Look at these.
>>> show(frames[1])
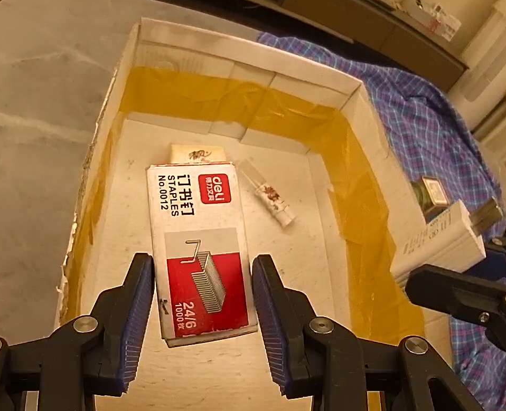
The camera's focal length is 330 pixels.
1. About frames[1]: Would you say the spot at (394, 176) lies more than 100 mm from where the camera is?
yep
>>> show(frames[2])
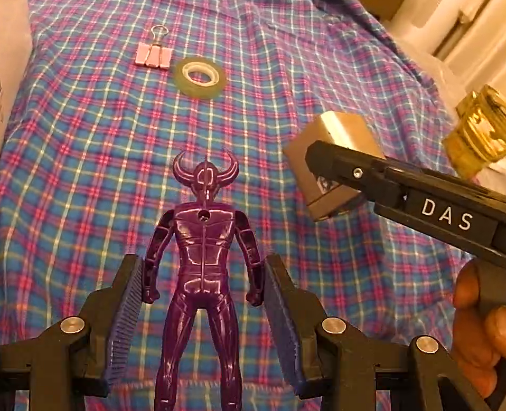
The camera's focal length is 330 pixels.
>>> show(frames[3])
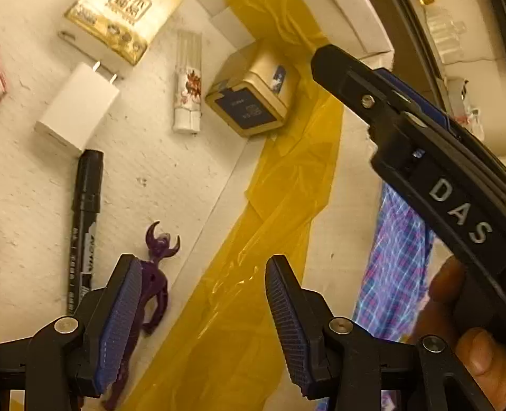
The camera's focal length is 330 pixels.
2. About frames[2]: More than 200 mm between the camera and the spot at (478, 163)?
yep
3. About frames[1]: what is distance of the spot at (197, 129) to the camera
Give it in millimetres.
about 334 mm
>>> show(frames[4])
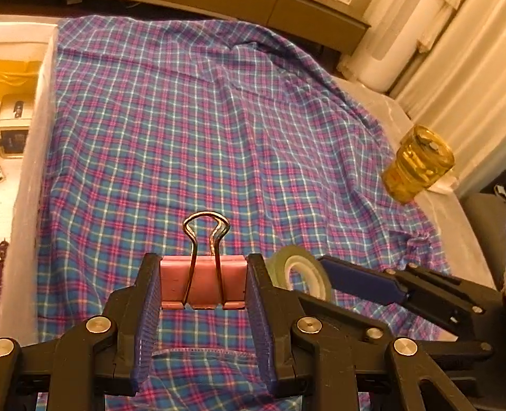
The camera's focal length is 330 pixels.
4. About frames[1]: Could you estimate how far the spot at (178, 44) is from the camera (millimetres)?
about 246 mm
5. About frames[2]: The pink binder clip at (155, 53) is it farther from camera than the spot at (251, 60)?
nope
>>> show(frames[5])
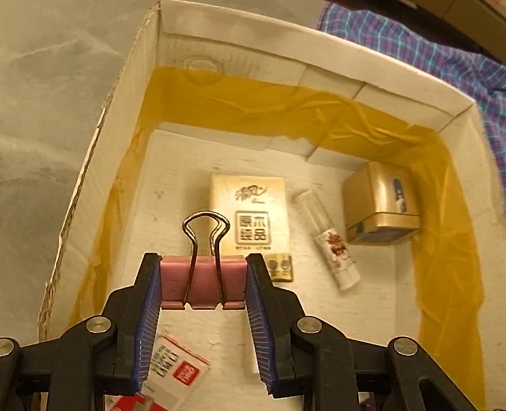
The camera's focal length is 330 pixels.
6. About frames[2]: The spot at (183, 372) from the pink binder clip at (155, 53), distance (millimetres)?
about 264 mm
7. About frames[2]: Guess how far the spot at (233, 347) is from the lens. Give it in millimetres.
about 109 mm
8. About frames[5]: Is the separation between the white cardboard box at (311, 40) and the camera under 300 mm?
yep
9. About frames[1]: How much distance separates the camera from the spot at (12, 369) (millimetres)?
about 58 mm
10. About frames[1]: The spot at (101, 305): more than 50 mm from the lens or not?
yep
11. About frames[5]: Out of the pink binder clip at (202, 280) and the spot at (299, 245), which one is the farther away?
the spot at (299, 245)
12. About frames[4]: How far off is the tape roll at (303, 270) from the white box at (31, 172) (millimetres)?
about 169 mm
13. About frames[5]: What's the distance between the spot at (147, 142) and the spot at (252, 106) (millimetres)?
about 81 mm
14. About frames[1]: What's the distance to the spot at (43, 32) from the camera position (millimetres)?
about 333 mm
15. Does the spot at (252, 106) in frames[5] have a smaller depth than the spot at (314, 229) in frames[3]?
nope
